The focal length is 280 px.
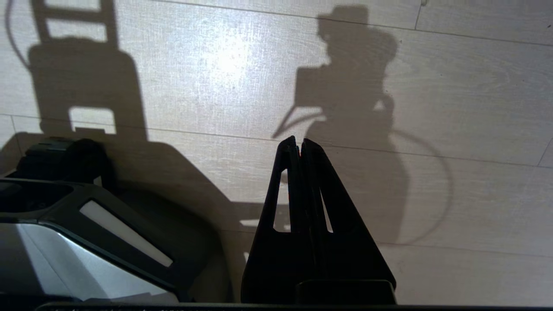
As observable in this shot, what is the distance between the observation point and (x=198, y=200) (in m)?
0.536

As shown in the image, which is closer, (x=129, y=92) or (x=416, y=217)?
(x=129, y=92)

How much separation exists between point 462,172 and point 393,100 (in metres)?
0.199

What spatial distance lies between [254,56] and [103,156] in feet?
1.029

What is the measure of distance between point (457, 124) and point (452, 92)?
0.058 meters

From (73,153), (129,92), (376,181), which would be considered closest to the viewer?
(73,153)

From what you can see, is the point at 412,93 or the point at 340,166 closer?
the point at 412,93

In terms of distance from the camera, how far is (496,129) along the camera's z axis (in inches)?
19.10

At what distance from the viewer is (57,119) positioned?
1.568ft

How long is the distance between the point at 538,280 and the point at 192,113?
814 millimetres

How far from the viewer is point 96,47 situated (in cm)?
43.5

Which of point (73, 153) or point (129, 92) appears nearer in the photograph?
point (73, 153)

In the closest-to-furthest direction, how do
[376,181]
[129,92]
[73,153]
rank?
[73,153]
[129,92]
[376,181]

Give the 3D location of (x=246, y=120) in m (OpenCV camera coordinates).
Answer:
(-0.056, -0.059, 0.479)

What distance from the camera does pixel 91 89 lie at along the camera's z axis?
18.08 inches

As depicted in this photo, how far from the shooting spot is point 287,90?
46.0 centimetres

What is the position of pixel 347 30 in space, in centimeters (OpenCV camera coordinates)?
(10.4, -19.0, 42.6)

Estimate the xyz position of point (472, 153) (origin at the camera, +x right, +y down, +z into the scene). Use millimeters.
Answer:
(349, -2, 502)

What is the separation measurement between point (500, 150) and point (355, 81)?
299 millimetres

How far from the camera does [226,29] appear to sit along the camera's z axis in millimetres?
426

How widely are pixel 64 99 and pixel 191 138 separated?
0.715 feet

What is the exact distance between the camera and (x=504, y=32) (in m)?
0.427

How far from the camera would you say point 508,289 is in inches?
24.65
